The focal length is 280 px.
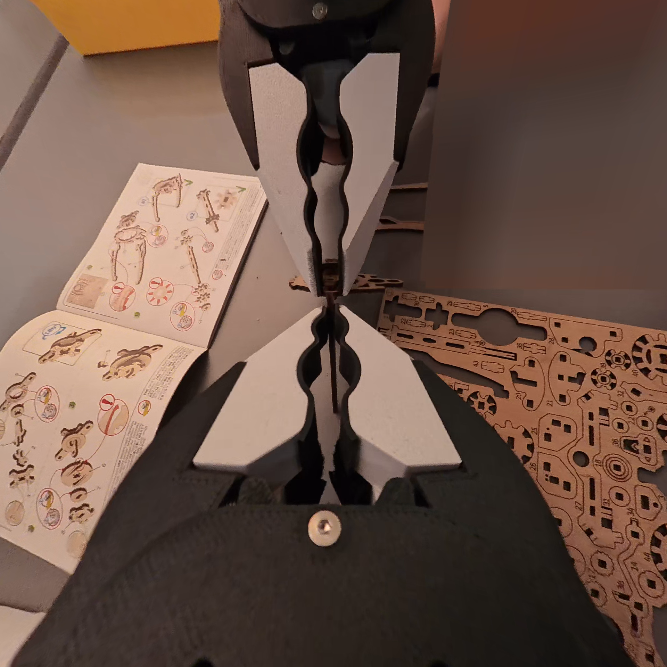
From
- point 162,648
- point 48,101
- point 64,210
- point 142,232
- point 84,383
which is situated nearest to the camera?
point 162,648

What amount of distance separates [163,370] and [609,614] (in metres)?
0.27

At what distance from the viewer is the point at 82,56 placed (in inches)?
13.37

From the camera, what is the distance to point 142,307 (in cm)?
21.5

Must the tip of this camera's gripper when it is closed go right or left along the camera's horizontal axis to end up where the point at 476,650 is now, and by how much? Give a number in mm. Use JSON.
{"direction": "right", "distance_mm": 20}

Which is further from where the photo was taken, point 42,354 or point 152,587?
point 42,354

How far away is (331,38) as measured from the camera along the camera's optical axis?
12.1cm

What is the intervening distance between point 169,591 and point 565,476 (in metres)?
0.18

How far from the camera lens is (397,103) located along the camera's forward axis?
120 mm

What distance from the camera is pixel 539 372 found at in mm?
164

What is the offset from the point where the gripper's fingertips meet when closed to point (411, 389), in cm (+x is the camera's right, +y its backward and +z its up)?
(2.4, 6.9, -3.1)

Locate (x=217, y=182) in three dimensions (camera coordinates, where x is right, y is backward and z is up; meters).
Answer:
(-0.102, -0.246, 0.133)

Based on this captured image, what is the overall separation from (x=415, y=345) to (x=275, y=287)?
4.29 inches

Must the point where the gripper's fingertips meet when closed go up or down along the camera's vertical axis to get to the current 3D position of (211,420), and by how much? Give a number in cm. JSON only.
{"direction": "down", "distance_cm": 3.8}

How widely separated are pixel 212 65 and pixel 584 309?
1.354 ft

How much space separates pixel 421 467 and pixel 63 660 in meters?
0.06

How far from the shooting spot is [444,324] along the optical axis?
18.3 cm

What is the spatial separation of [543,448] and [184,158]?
0.36 meters

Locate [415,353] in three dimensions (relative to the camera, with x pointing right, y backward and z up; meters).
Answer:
(0.053, -0.180, -0.013)

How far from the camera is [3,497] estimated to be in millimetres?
181

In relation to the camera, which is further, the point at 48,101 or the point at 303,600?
the point at 48,101

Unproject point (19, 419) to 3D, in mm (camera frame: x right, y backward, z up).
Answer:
(-210, -187, -57)

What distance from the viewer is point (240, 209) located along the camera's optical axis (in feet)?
0.77

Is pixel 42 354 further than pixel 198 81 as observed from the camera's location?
No

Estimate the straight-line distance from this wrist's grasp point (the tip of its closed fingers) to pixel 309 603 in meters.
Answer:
0.12

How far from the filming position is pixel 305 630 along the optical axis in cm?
4.0

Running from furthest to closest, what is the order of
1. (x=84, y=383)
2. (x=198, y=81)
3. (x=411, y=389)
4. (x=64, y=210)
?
(x=198, y=81) > (x=64, y=210) > (x=84, y=383) > (x=411, y=389)
